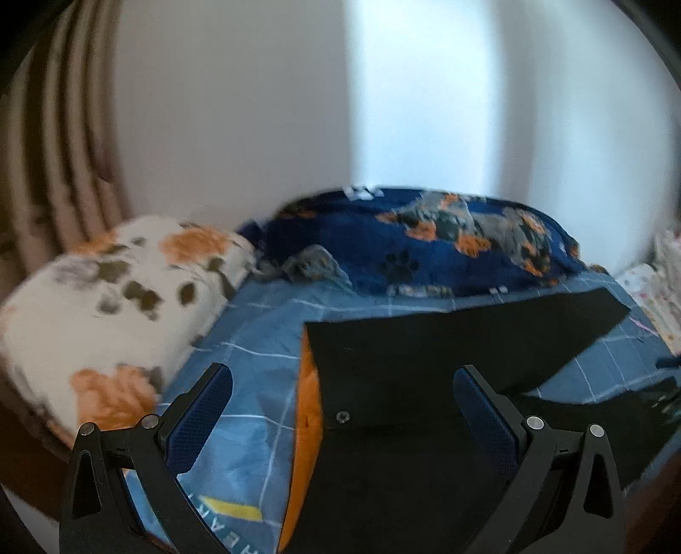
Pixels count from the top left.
* **the point at <309, 79> distance from lens:** 0.433 m
* **the point at <232, 200> distance from lens:** 0.620 m
* **the point at <233, 139> distance from lens:** 0.517 m
